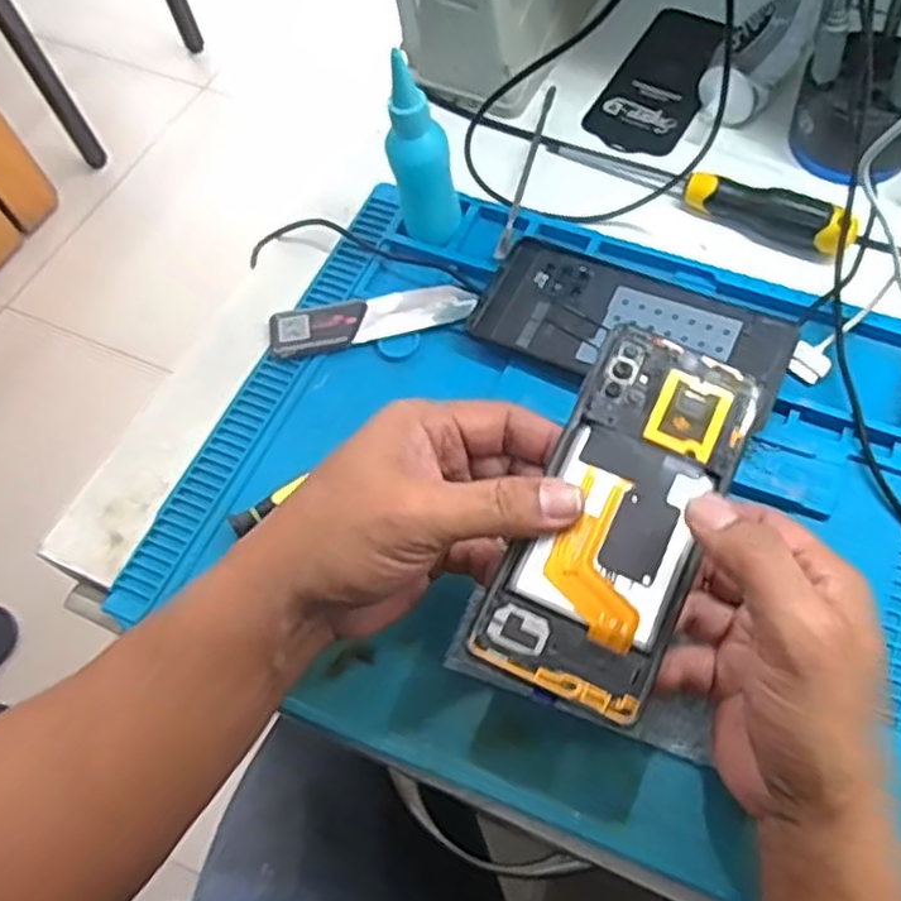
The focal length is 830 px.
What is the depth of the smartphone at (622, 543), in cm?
34.9
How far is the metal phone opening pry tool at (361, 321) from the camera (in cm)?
49.2
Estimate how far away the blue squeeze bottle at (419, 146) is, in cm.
46.7
